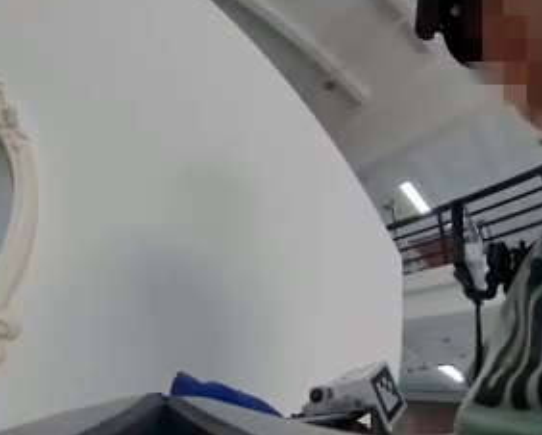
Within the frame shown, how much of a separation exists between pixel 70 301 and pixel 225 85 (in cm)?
91.3

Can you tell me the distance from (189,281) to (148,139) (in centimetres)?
39.3

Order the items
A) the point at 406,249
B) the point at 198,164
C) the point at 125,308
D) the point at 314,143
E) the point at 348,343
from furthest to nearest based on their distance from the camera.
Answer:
the point at 406,249 > the point at 314,143 > the point at 348,343 > the point at 198,164 > the point at 125,308

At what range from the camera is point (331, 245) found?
1.12 metres

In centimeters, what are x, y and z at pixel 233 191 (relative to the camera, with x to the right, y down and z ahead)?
(-10.7, -7.7, 86.0)

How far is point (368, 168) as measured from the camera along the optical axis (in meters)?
5.05

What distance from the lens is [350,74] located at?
5008 mm

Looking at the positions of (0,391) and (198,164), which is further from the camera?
(198,164)

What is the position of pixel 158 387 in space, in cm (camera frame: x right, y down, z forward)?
(-21.4, 36.0, 51.2)

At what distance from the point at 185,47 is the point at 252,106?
33.5 centimetres

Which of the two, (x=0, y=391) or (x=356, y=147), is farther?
(x=356, y=147)

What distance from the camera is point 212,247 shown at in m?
0.73

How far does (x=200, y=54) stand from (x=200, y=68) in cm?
8.7

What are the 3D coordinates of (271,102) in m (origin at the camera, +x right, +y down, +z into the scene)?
(0.020, -0.470, 1.212)

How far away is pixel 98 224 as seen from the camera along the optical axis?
1.779ft

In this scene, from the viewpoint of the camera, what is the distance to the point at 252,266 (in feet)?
2.66

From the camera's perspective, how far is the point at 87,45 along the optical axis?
2.270 feet

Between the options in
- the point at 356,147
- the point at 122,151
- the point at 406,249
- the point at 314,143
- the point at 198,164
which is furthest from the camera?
the point at 356,147

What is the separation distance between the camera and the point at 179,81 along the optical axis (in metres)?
0.89

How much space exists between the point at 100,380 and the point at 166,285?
9.86 inches

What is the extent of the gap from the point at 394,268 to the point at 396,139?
12.492 feet

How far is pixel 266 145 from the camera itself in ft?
3.48

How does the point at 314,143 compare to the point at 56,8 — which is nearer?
the point at 56,8
